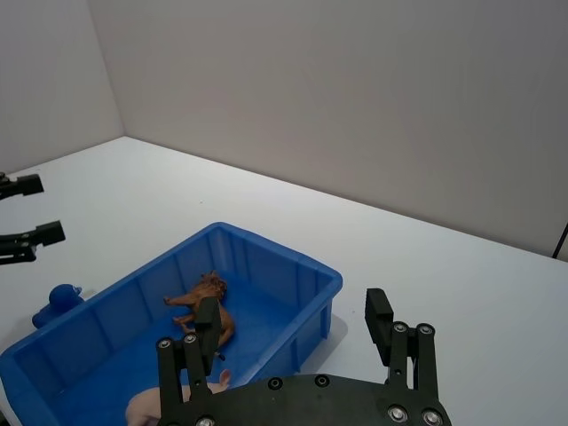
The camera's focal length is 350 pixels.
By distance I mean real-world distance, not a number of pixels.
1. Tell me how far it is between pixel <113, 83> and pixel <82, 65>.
Approx. 3.4 in
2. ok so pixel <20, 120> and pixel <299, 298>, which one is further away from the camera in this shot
Pixel <20, 120>
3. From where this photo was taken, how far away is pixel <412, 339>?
Approx. 5.8 in
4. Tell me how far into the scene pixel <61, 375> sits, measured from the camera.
Approx. 12.2 in
